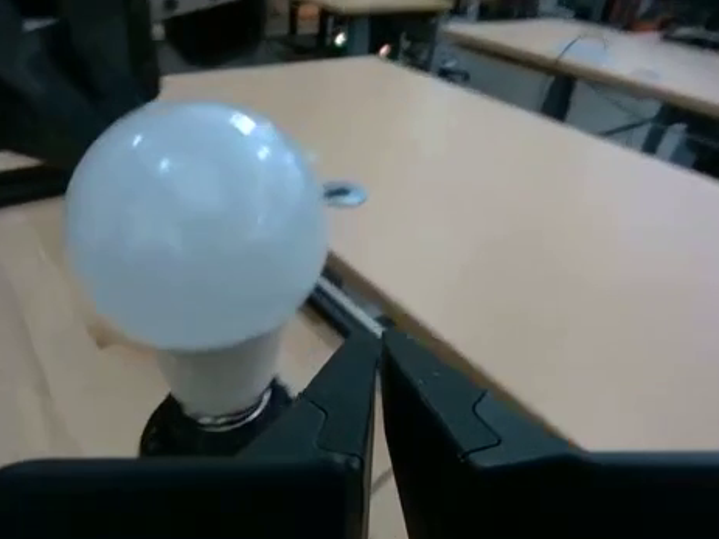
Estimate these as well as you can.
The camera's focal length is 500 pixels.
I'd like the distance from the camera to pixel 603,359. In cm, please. Depth: 49.9 centimetres.
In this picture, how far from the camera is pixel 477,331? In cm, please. It's roughly 51.2 centimetres from the lens.
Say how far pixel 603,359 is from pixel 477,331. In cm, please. Close to 12.2 centimetres.
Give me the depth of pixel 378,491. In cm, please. Its depth is about 36.8 centimetres.
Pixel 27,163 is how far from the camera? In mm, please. Approximately 688 millimetres.
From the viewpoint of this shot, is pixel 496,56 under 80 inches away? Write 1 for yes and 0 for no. 1
